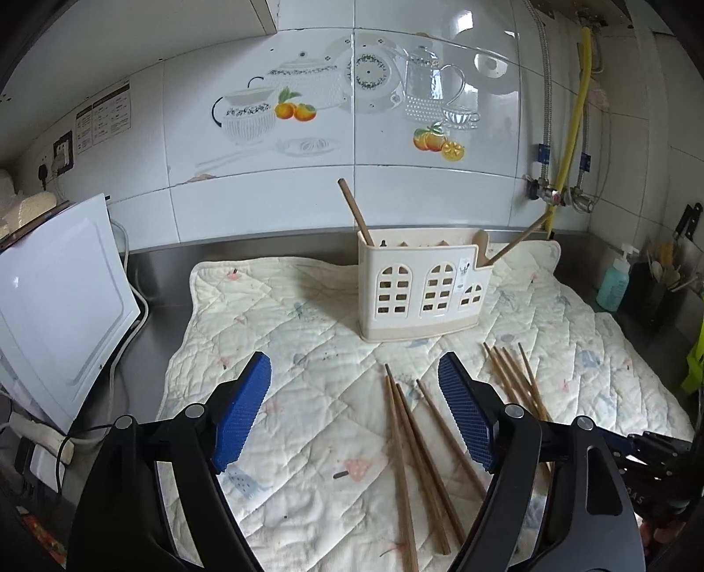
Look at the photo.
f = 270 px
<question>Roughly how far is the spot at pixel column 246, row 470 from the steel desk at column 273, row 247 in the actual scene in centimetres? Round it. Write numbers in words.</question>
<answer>Thirty-four centimetres</answer>
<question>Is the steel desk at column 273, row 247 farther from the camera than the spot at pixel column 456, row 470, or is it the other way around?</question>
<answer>The steel desk at column 273, row 247</answer>
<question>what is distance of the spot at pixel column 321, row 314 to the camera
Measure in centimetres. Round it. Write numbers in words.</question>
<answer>Forty-three centimetres</answer>
